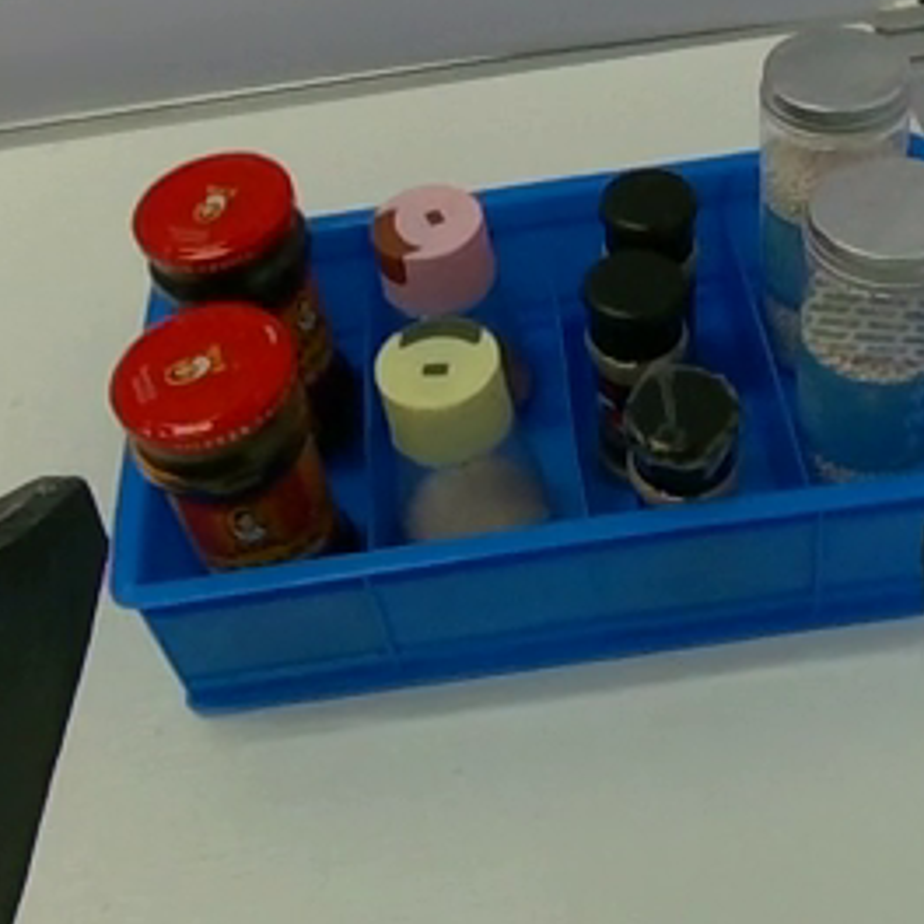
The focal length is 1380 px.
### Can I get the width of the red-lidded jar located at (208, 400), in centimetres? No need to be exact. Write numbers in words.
Six centimetres

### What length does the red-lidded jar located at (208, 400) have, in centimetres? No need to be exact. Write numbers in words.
Ten centimetres

